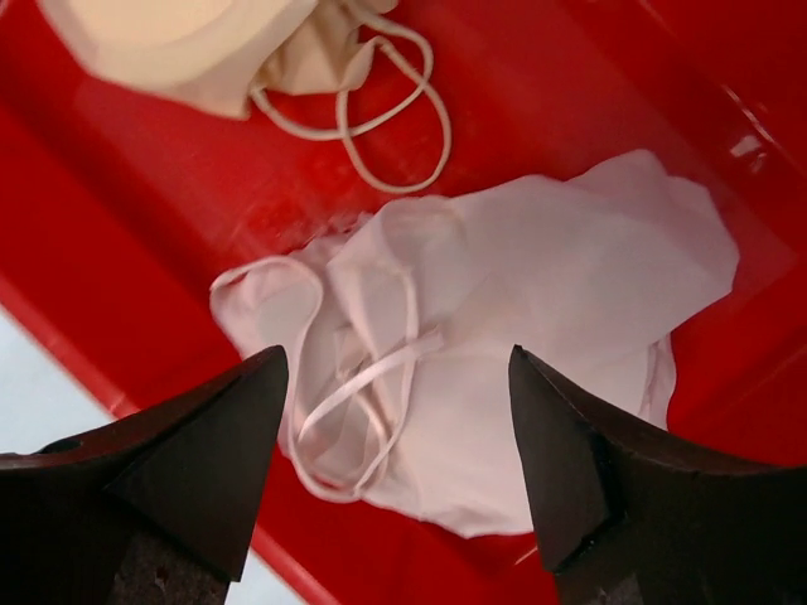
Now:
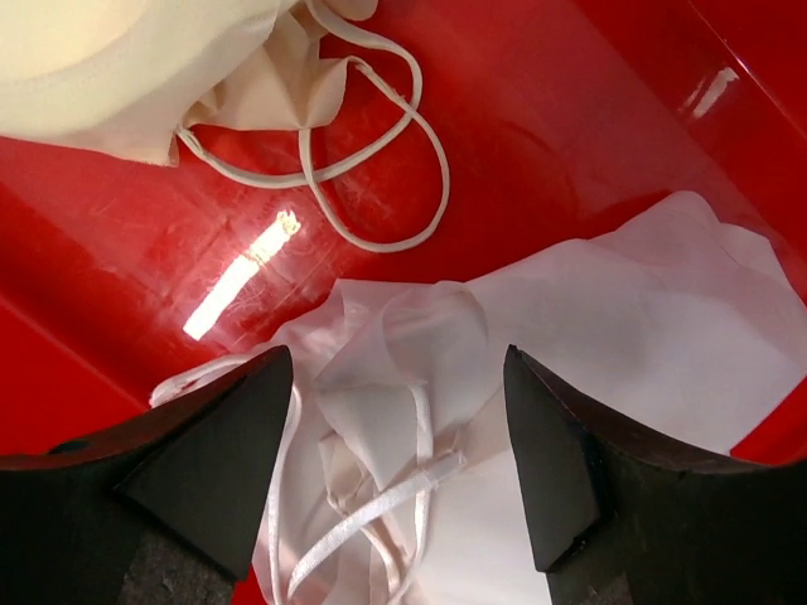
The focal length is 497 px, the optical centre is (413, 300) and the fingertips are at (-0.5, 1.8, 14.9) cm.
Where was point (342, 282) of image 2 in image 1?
[364, 215]
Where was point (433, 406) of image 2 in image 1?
[421, 296]
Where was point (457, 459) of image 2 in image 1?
[437, 339]
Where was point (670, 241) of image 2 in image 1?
[623, 185]
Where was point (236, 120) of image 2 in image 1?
[293, 85]
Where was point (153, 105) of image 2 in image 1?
[234, 64]
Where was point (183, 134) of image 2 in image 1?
[254, 92]
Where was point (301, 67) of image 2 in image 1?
[342, 48]
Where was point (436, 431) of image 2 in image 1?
[423, 320]
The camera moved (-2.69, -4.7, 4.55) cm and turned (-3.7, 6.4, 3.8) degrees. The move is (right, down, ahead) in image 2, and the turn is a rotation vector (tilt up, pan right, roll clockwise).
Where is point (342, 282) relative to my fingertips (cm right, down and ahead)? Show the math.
In image 1: (364, 215)
Lens distortion: small
Without the rotation = (364, 215) rotated by (3.7, -6.4, -3.8) degrees = (299, 185)
Parallax in y = 185 - 282 = -97 px
Pixels from centre = 185 - 300 = -115 px
Depth = (focal length * move down - pixels from centre * move ahead) / parallax = (497 * (-4.7) - (-115) * 4.55) / (-97) = (-2335.9 - (-523.25)) / (-97) = -1812.65 / (-97) = 18.7 cm
Right of the camera = (x - centre x) * depth / focal length = (342 - 413) * 18.7 / 497 = -2.7 cm
Down from the camera = (y - centre y) * depth / focal length = (282 - 300) * 18.7 / 497 = -0.7 cm
Offset = (right, down, depth) - fingertips = (-2.7, -0.7, 18.7) - (-0.5, 1.8, 14.9) = (-2.2, -2.5, 3.8) cm
Between the fingers? no
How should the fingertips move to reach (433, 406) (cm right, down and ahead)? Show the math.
In image 1: (421, 296)
Lens distortion: small
Without the rotation = (421, 296) rotated by (3.7, -6.4, -3.8) degrees = (364, 265)
Parallax in y = 265 - 406 = -141 px
Pixels from centre = 265 - 300 = -35 px
Depth = (focal length * move down - pixels from centre * move ahead) / parallax = (497 * (-4.7) - (-35) * 4.55) / (-141) = (-2335.9 - (-159.25)) / (-141) = -2176.65 / (-141) = 15.4 cm
Right of the camera = (x - centre x) * depth / focal length = (433 - 413) * 15.4 / 497 = 0.6 cm
Down from the camera = (y - centre y) * depth / focal length = (406 - 300) * 15.4 / 497 = 3.3 cm
Offset = (right, down, depth) - fingertips = (0.6, 3.3, 15.4) - (-0.5, 1.8, 14.9) = (1.1, 1.5, 0.5) cm
Between the fingers? maybe
